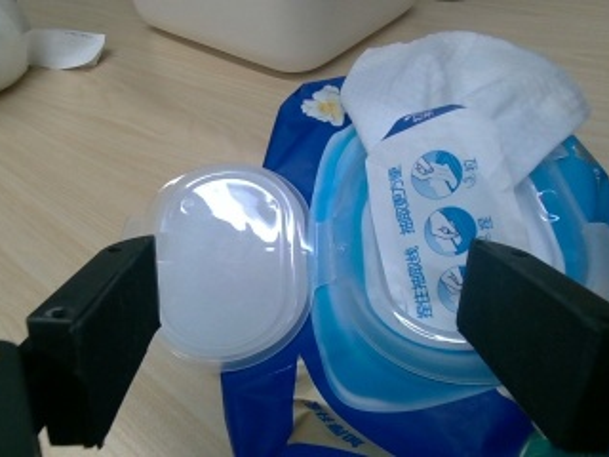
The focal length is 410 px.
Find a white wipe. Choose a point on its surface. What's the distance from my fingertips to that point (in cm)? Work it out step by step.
Where the fingertips would meet: pixel (300, 260), depth ~ 11.2 cm
White wipe: pixel (476, 90), depth ~ 14.7 cm
Forward = object depth - fingertip depth = 14.7 - 11.2 = 3.5 cm
Right of the fingertips ~ 6.6 cm
Down from the fingertips ~ -5.8 cm
Total distance = sqrt(forward**2 + right**2 + down**2) = sqrt(3.5**2 + 6.6**2 + (-5.8)**2) = 9.5 cm
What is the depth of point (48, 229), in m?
0.24
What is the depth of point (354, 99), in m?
0.17
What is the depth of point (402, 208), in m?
0.13
